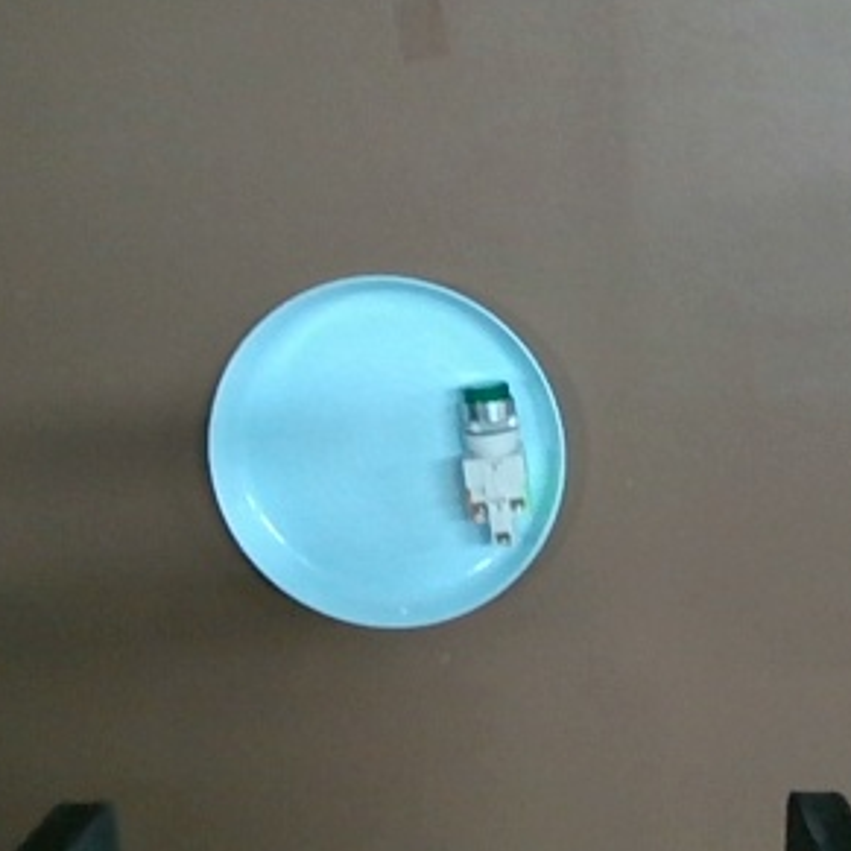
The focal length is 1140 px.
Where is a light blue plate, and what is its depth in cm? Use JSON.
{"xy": [334, 425], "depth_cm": 59.4}
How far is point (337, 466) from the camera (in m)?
0.597
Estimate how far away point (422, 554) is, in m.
0.603
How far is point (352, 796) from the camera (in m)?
0.634
